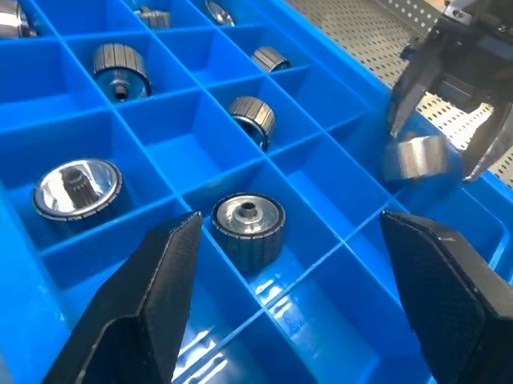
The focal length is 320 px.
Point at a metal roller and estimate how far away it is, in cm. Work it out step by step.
Location: (253, 115)
Edges: (237, 97), (272, 135)
Size in the image = √((272 − 237)² + (135 − 97)²) = 52 px
True size ≈ 3.1 cm
Depth = focal length × true size / size in the image = 320 × 3.1 / 52 = 19.1 cm
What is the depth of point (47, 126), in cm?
13.6
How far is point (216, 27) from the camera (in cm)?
22.4
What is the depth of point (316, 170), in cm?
20.6
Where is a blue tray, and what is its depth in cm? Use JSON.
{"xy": [319, 316], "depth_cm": 15.8}
